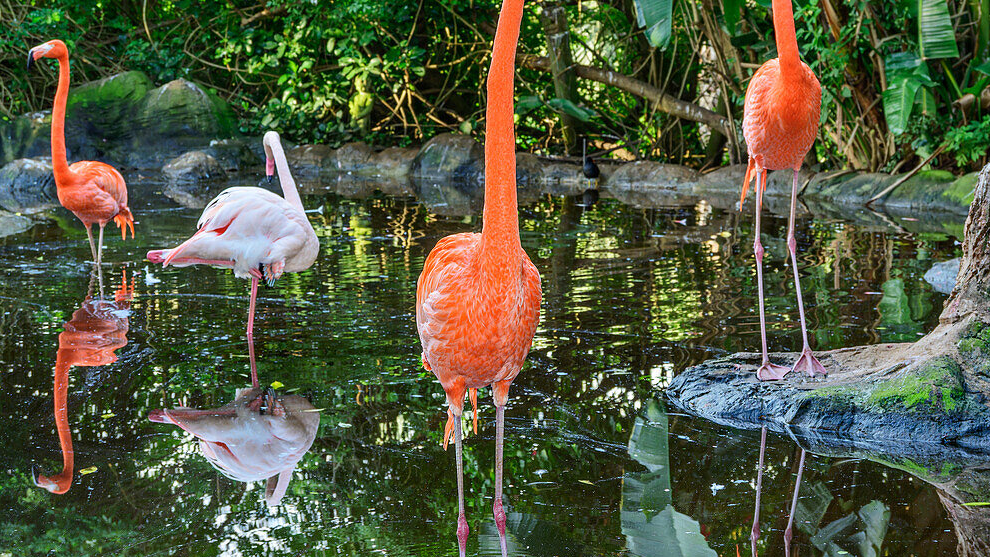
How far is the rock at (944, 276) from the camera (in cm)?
647.3
